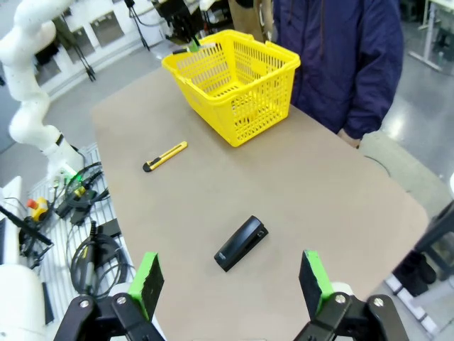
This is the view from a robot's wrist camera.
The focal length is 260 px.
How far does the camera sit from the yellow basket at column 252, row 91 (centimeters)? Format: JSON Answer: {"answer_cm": 55.4}
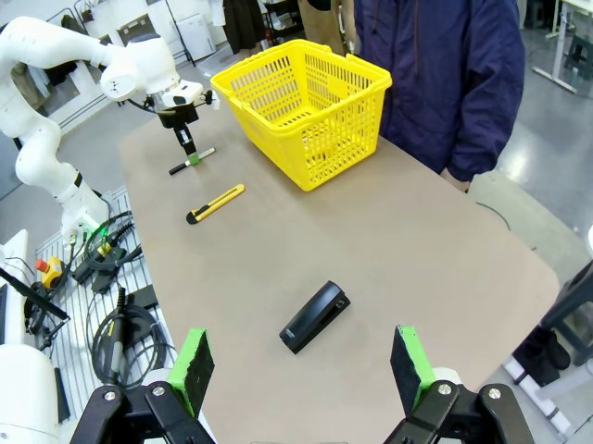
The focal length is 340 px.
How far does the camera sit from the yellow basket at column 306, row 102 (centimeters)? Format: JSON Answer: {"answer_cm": 85.5}
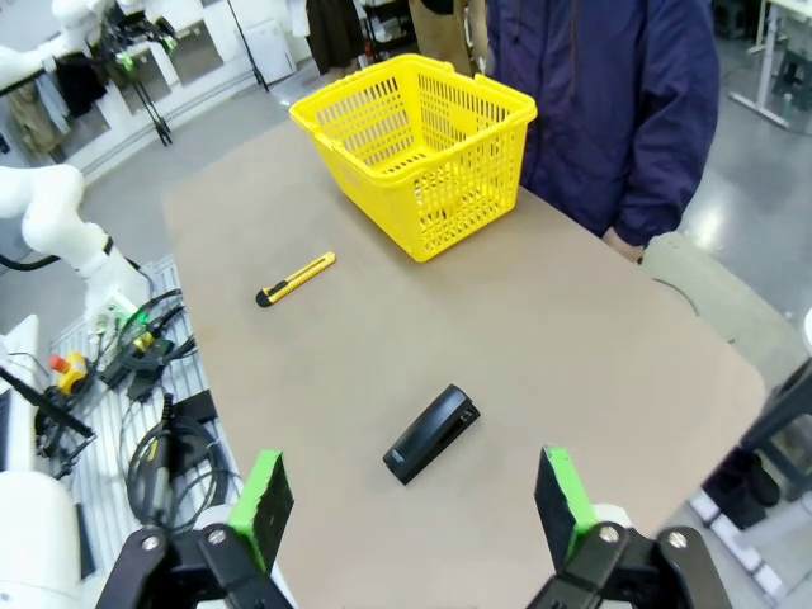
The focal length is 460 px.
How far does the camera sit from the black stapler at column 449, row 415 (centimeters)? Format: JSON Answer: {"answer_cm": 47.4}
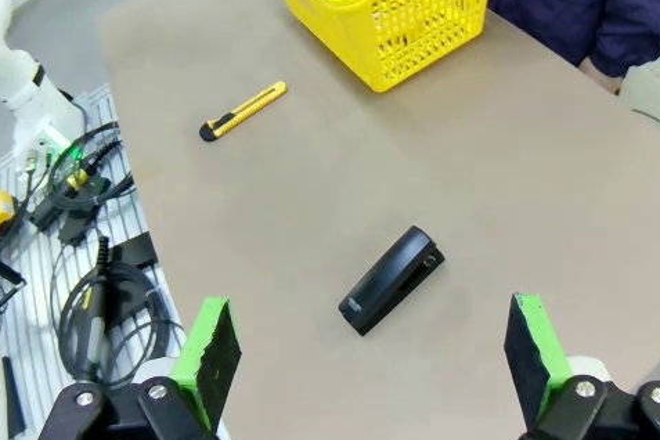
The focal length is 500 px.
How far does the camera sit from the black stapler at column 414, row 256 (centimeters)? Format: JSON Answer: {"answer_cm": 47.4}
